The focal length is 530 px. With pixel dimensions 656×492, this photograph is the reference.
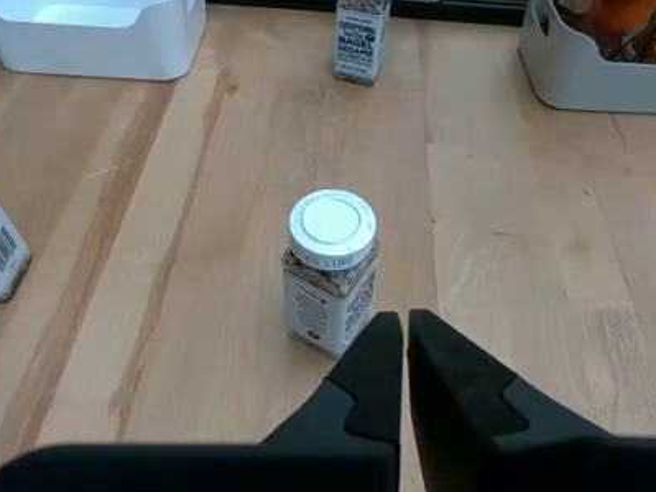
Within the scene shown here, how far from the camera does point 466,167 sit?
0.450 meters

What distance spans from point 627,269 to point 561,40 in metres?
0.210

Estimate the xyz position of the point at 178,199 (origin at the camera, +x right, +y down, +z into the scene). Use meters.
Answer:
(-0.116, -0.036, 0.416)

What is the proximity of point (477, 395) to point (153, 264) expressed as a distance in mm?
341

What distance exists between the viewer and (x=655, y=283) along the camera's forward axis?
1.250 ft

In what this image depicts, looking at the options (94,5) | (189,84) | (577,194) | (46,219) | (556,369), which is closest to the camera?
(556,369)

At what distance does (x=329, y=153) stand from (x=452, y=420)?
0.399 metres

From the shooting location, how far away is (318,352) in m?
0.340

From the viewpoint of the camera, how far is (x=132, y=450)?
0.036 meters

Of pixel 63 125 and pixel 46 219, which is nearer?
pixel 46 219

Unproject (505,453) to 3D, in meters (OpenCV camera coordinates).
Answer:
(0.019, 0.022, 0.055)

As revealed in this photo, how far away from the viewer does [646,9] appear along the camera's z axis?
0.470m

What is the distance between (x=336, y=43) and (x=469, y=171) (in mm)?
174

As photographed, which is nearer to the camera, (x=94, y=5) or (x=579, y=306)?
(x=579, y=306)

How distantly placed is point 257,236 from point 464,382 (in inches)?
13.11

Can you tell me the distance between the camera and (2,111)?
1.555 feet

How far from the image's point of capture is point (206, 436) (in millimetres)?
307

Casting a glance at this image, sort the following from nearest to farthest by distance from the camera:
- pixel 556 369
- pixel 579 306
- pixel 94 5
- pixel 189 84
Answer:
pixel 556 369, pixel 579 306, pixel 189 84, pixel 94 5

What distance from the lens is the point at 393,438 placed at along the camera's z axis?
6.1cm

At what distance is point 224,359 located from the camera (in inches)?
13.24

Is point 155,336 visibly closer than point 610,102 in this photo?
Yes

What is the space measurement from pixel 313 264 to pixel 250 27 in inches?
15.71

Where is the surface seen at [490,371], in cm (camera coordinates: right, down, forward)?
(2.4, 1.8, 7.7)
